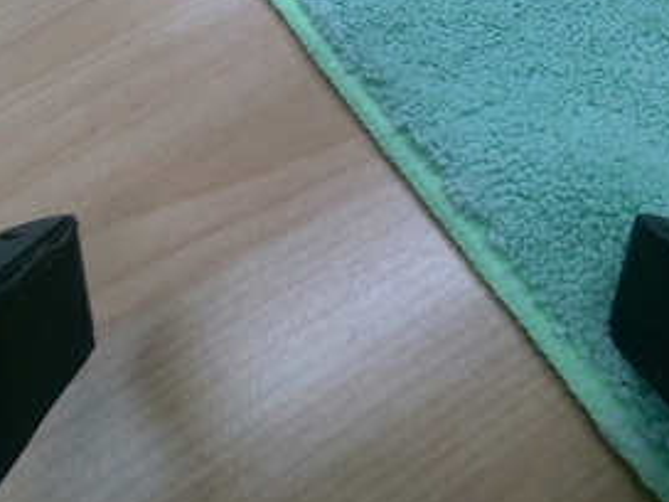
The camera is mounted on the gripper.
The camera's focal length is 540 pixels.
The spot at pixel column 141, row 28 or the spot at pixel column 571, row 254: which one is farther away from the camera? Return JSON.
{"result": "spot at pixel column 141, row 28"}
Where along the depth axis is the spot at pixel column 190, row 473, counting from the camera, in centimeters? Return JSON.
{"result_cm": 9.7}
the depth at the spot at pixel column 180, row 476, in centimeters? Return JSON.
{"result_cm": 9.7}
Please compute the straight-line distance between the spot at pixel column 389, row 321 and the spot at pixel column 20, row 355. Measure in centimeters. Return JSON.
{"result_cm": 6.2}
